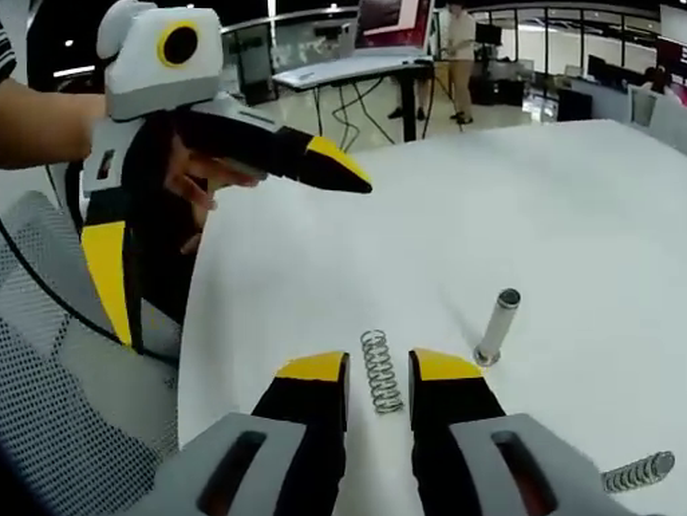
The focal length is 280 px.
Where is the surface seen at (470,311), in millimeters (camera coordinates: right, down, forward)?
(87, 39, 182)

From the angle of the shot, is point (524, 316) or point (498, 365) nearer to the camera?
point (498, 365)

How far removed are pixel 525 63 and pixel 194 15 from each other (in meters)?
5.18

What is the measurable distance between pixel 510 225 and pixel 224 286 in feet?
0.92

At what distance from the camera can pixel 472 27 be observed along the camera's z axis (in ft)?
6.73

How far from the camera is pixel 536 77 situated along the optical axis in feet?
10.47

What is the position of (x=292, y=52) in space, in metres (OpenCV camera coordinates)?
(-1.007, -3.617, 4.071)

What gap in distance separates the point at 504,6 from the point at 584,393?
240.91 inches

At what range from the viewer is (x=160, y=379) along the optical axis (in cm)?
16.8

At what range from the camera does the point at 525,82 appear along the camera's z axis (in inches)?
128.17

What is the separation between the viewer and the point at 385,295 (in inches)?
8.22

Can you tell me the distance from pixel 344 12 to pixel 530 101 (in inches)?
142.74

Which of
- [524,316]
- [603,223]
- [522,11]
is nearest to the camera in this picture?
[524,316]

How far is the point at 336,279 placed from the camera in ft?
0.76

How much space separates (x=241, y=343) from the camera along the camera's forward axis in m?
0.19

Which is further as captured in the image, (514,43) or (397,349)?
(514,43)

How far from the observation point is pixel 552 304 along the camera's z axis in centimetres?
16.6

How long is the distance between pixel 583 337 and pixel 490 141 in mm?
425

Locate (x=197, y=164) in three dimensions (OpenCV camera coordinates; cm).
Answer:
(-11.2, -6.8, 18.7)

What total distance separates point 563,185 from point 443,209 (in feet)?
0.63

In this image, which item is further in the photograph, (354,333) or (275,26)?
(275,26)

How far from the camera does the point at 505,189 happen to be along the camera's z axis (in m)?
0.30

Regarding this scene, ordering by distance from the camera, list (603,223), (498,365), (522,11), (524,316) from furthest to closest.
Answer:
(522,11) > (603,223) > (524,316) > (498,365)
